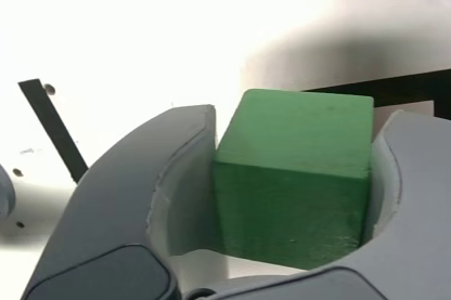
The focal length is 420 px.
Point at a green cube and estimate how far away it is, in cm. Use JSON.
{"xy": [291, 165], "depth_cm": 10.1}
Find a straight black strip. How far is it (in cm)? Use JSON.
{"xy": [40, 102], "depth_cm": 31.1}
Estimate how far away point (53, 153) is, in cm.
33.8
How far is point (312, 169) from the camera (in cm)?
9.9
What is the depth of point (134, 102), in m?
0.291
